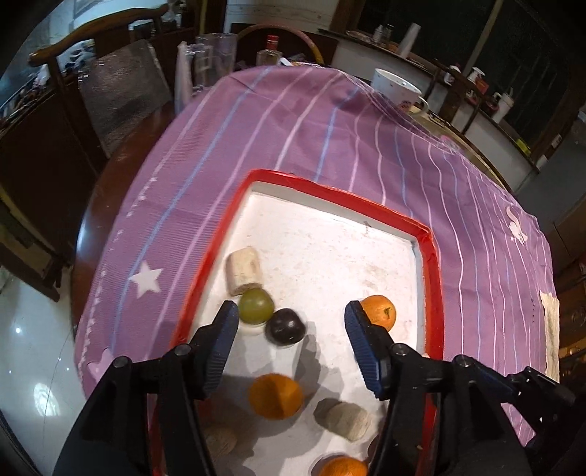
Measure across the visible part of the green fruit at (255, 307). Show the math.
True span ≈ 2.5 cm
Edges: (253, 288), (258, 324)
Span in pixels = sqrt((258 - 253)^2 + (324 - 288)^2) = 36 px
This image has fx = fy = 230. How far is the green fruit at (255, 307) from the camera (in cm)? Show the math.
Depth = focal length * true span / span in pixels = 230 * 2.5 / 36 = 16.0 cm
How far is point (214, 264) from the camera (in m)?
0.168
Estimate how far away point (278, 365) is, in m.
0.150
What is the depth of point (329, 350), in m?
0.162
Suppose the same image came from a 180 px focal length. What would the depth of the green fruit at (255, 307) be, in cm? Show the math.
Depth = focal length * true span / span in pixels = 180 * 2.5 / 36 = 12.5 cm
